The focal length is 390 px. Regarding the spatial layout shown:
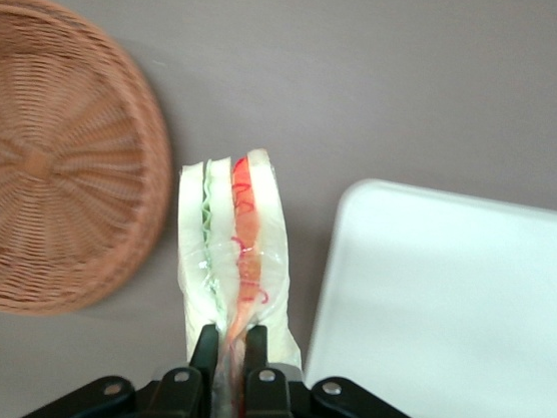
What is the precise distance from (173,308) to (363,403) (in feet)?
1.16

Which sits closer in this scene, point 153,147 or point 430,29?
point 153,147

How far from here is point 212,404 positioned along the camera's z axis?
12.7 centimetres

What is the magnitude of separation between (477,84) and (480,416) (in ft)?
1.16

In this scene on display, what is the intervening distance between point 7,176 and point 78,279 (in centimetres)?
13.1

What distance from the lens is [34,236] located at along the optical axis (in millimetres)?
400

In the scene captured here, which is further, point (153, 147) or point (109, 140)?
point (109, 140)

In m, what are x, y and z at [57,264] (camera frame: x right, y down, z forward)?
(-0.238, 0.059, 0.407)

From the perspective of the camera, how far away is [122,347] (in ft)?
1.41

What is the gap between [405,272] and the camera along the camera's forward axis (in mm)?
410

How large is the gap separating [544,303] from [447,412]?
0.16 metres

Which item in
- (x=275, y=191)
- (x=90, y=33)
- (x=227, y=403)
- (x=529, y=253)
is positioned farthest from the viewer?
(x=529, y=253)

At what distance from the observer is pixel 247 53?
0.39 metres

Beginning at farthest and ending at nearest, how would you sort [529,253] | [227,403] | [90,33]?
1. [529,253]
2. [90,33]
3. [227,403]

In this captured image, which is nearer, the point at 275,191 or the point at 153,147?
the point at 275,191

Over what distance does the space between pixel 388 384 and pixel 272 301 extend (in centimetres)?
33.6

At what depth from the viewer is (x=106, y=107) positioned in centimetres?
38.1

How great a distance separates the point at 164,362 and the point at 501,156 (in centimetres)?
42.0

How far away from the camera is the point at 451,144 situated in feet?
1.29

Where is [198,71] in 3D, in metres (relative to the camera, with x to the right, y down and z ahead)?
(-0.080, -0.137, 0.390)

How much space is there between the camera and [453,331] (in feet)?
1.37

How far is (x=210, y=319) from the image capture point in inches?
6.07

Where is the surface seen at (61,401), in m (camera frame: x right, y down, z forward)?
(-0.058, 0.052, 0.100)
